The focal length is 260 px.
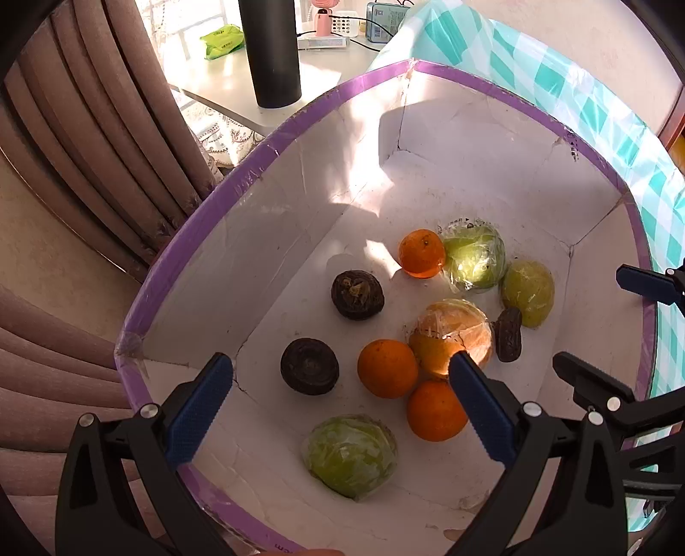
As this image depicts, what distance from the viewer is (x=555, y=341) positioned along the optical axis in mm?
183

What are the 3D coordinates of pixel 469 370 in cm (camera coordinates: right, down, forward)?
(5.0, 3.5, 9.1)

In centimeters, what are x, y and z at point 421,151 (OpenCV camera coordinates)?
(8.9, -14.5, 25.9)

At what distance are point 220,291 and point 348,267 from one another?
0.109 m

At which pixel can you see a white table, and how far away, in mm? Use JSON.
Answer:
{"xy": [223, 86], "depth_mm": 346}

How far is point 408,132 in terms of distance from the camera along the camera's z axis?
24.5cm

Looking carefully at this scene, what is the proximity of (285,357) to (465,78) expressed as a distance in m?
0.274

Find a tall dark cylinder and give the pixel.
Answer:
[269,51]

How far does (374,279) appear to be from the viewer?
0.195 meters

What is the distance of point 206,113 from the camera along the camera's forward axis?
77.9 cm

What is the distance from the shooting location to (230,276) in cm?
14.5

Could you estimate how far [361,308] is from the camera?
0.186 m

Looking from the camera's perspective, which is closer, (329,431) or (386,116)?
(329,431)

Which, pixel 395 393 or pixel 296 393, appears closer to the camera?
pixel 395 393

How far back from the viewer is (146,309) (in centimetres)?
9.2

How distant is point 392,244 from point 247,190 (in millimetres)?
139

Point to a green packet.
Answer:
[223, 41]

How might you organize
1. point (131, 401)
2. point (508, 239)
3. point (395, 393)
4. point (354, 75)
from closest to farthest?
1. point (131, 401)
2. point (395, 393)
3. point (508, 239)
4. point (354, 75)

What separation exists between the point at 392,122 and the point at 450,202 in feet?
0.323

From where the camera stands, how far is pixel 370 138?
20.5cm
